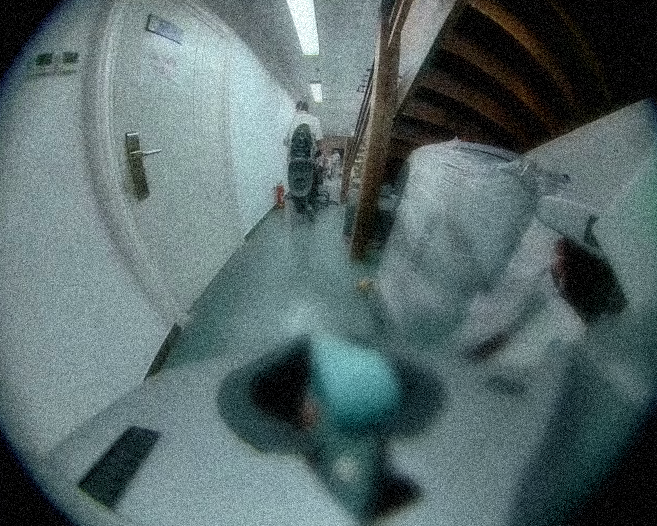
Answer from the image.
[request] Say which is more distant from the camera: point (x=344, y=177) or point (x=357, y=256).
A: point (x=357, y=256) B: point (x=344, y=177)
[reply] B
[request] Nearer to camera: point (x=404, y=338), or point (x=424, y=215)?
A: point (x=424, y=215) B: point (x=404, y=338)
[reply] A
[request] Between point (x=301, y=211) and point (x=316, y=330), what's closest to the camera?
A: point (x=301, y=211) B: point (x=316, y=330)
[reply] B
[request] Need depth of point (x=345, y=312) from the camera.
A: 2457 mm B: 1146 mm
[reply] B
